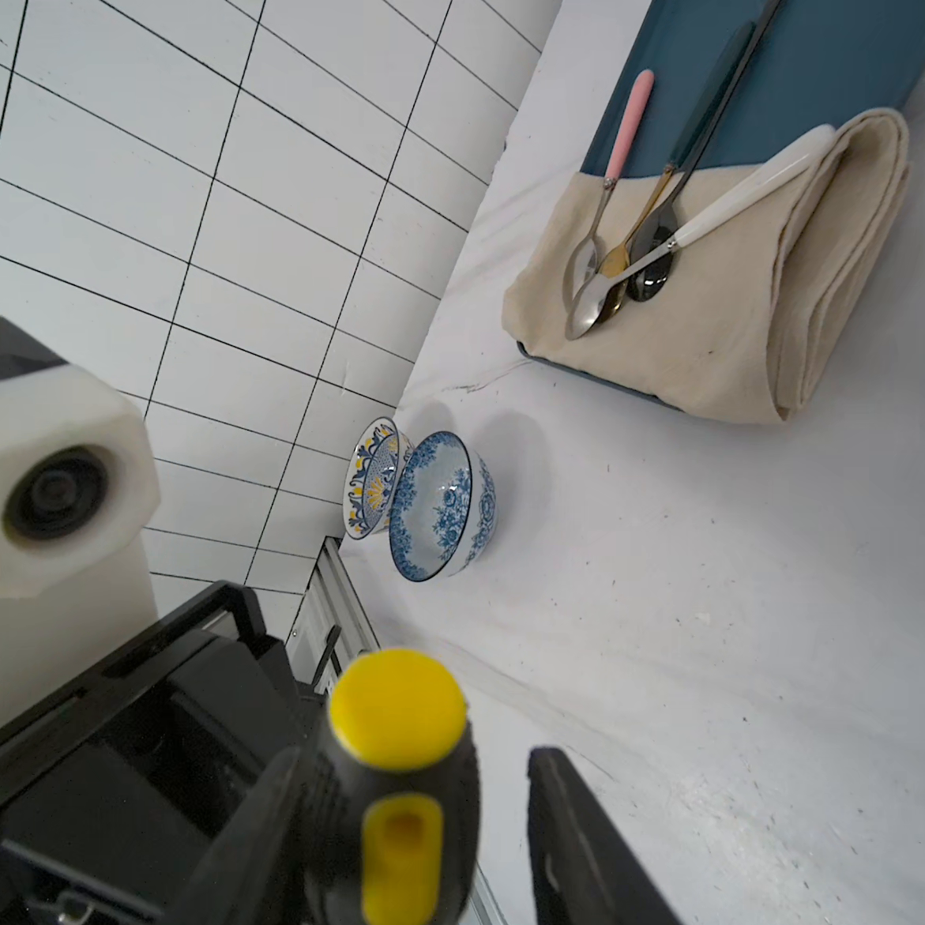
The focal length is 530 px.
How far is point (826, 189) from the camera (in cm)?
25.5
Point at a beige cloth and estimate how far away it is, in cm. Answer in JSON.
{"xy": [726, 347], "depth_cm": 27.8}
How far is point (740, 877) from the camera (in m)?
0.24
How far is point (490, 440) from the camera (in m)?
0.49
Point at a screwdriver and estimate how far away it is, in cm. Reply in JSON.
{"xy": [394, 784], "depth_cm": 7.2}
